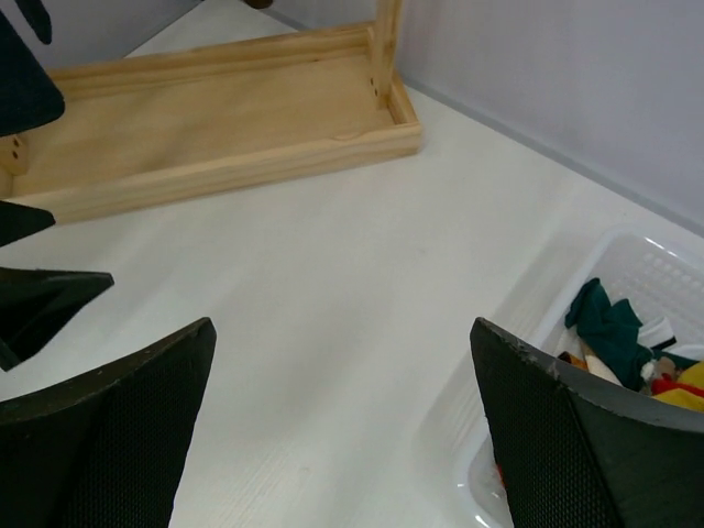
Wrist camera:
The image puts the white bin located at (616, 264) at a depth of 47.9cm.
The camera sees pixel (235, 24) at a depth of 74.2cm.
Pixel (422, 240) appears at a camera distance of 56.3cm.
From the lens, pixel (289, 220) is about 57.0cm away.
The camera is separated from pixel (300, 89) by 66.8cm.
